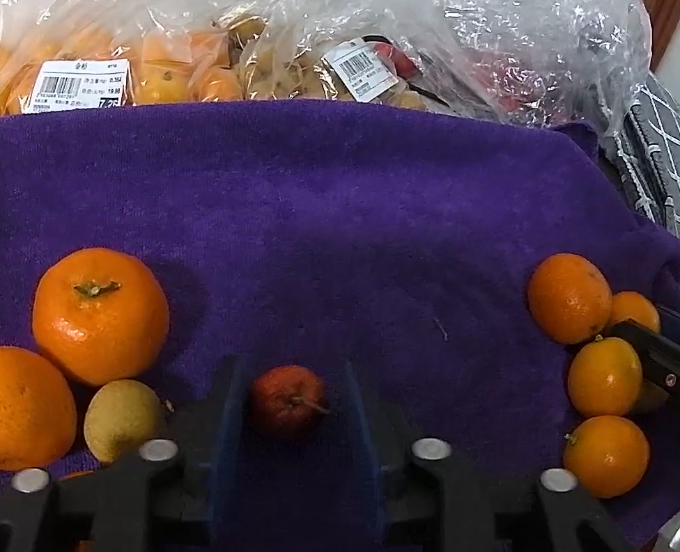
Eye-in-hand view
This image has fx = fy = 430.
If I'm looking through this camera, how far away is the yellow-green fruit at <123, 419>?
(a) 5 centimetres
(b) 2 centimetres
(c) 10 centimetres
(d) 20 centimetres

(c) 10 centimetres

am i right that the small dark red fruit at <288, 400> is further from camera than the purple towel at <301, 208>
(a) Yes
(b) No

(b) No

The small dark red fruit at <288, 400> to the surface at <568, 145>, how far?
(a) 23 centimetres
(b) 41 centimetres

(a) 23 centimetres

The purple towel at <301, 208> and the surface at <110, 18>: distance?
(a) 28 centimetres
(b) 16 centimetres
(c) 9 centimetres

(b) 16 centimetres

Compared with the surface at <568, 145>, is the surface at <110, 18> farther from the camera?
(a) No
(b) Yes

(a) No

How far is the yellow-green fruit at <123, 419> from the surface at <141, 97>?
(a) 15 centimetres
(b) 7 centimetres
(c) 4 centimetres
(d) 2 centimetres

(a) 15 centimetres

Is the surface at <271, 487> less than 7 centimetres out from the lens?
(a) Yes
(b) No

(b) No

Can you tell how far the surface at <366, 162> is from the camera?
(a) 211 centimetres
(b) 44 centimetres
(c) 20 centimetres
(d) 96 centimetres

(c) 20 centimetres

